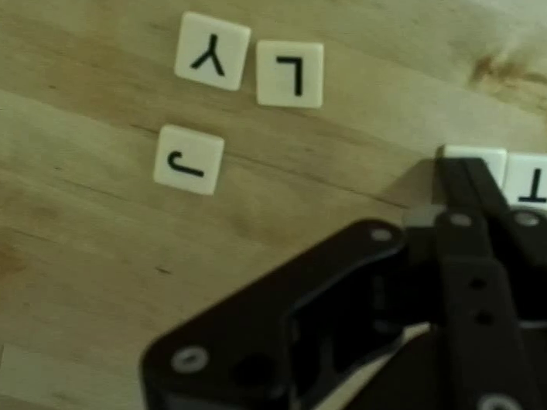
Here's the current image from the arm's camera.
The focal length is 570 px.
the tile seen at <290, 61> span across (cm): 1.9
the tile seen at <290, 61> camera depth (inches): 6.3
